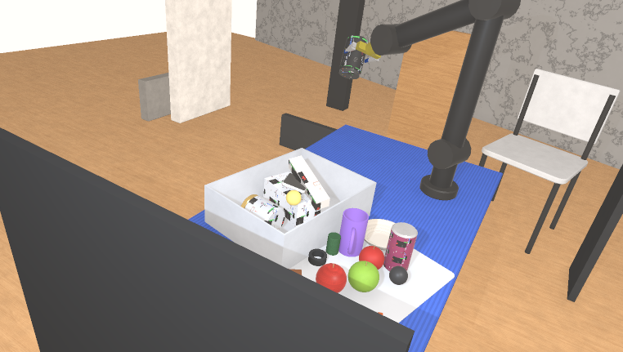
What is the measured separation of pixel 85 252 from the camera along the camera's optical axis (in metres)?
0.661

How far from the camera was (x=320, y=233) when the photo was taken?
1141mm

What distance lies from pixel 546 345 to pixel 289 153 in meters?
1.324

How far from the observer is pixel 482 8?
121.1cm

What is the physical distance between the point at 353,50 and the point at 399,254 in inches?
33.79

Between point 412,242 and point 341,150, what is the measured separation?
749mm

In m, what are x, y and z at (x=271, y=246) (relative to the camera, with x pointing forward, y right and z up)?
(1.053, -0.097, -0.172)

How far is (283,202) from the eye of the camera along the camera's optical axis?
125.6 centimetres

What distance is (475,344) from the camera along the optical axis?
171.5 cm

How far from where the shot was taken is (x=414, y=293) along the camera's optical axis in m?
1.058

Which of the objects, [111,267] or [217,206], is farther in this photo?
[217,206]

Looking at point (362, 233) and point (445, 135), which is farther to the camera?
point (445, 135)

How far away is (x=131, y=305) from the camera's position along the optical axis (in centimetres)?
64.7

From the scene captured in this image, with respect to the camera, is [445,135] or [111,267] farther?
[445,135]

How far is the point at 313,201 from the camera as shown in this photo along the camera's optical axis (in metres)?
1.205

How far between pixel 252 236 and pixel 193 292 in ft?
1.791

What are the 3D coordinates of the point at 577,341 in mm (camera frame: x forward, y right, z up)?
(1785, 1105, -689)
